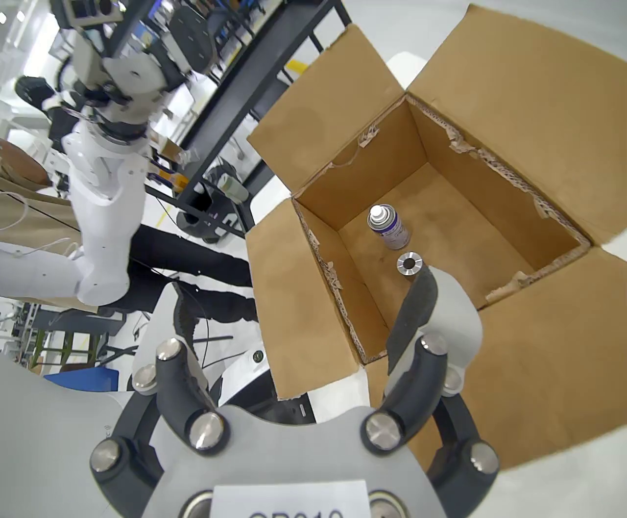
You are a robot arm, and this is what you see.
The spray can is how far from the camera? 36.4 centimetres
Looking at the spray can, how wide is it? 4.3 centimetres
